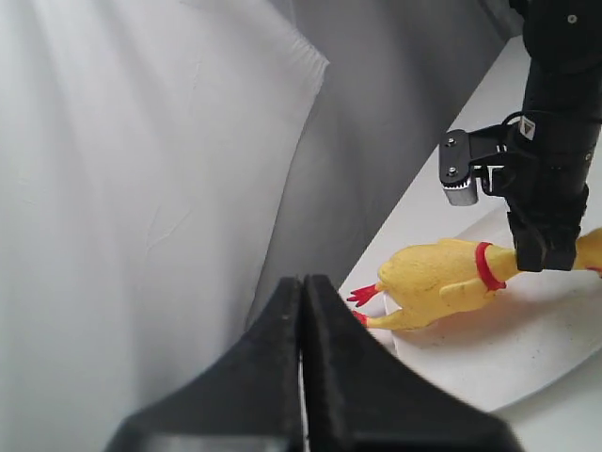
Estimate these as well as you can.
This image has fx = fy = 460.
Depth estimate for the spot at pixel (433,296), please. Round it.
48 cm
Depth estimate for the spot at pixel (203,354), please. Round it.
83 cm
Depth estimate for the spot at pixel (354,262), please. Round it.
98 cm
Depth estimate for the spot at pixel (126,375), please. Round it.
76 cm
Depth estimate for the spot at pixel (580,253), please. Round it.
40 cm
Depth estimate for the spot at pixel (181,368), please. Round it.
80 cm
